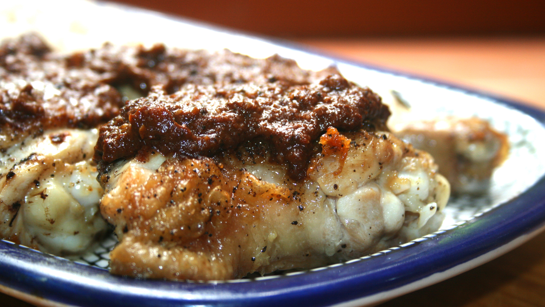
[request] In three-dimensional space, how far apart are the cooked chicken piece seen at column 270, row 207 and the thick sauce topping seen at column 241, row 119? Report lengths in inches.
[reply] 1.0
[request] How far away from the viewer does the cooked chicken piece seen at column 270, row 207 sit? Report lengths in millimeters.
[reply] 169
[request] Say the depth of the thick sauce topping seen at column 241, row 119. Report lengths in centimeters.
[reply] 17.4
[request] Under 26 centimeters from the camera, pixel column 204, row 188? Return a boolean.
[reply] true
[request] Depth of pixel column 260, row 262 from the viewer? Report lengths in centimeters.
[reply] 16.8
